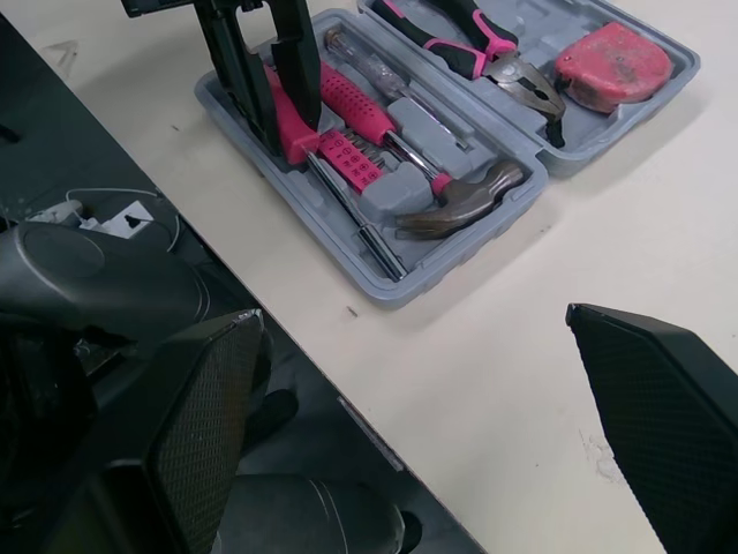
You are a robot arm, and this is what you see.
From this vantage point, how far off is the hammer at x=459, y=196 in m? Reply in plain English.
Answer: The camera is separated from the hammer at x=459, y=196 by 0.249 metres.
How far does the camera sit from the spot at pixel x=665, y=399 in m? Reply in plain English.
Answer: The distance between the camera and the spot at pixel x=665, y=399 comes out to 0.069 metres.
Check which of the spot at pixel x=284, y=426 and the spot at pixel x=315, y=59 is farther from the camera. Reply in plain English.
Answer: Seen from the camera, of the spot at pixel x=284, y=426 and the spot at pixel x=315, y=59 the further one is the spot at pixel x=284, y=426.
Identify whichever of the spot at pixel x=356, y=321 and the spot at pixel x=200, y=143 lies farther from the camera. Reply in plain English.
Answer: Checking the spot at pixel x=356, y=321 against the spot at pixel x=200, y=143, the farther from the camera turns out to be the spot at pixel x=200, y=143.
Estimate depth: the spot at pixel x=347, y=332. Use m. Reply in plain English.
Answer: The spot at pixel x=347, y=332 sits 0.235 metres from the camera.
What's the straight distance from the hammer at x=459, y=196 over to the spot at pixel x=200, y=143 in m? Reply in plain English.
Answer: The hammer at x=459, y=196 and the spot at pixel x=200, y=143 are 0.177 metres apart.
what is distance of the spot at pixel x=594, y=269 to the camera
Use m. Reply in plain English.
Answer: The camera depth at the spot at pixel x=594, y=269 is 0.242 metres.
